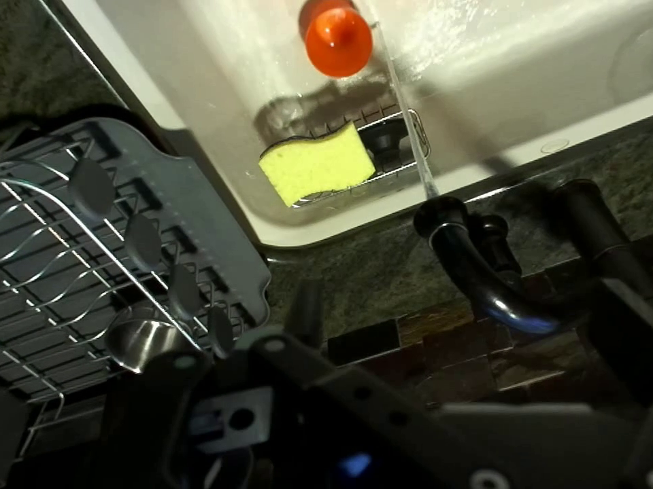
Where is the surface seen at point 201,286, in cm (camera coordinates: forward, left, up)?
(57.1, 14.0, -4.7)

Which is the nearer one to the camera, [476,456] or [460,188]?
[476,456]

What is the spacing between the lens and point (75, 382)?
0.66m

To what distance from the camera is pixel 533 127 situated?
552 mm

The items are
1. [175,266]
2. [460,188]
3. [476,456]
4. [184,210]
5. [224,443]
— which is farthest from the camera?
[460,188]

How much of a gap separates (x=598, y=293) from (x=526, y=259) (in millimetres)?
468

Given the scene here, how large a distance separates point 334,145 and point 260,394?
46.2 cm

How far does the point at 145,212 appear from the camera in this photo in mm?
508

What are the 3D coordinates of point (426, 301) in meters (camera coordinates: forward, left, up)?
(0.633, -0.128, -0.074)

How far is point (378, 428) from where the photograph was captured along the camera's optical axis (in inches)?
3.21

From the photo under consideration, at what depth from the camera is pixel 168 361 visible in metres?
0.11

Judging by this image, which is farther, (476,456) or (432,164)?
(432,164)

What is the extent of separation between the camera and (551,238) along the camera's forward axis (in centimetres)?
57.0

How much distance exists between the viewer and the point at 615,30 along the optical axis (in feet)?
2.02

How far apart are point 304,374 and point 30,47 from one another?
452 millimetres

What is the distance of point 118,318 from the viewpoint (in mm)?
520

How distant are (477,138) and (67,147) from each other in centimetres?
42.5

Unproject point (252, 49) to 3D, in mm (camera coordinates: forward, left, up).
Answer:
(644, 94, 249)

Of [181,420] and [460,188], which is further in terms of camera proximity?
[460,188]

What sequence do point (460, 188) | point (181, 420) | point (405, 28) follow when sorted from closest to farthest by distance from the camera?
point (181, 420) → point (460, 188) → point (405, 28)

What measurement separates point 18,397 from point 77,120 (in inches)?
15.71

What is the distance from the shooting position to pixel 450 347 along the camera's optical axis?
0.58 m

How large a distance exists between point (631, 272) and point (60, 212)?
523 mm
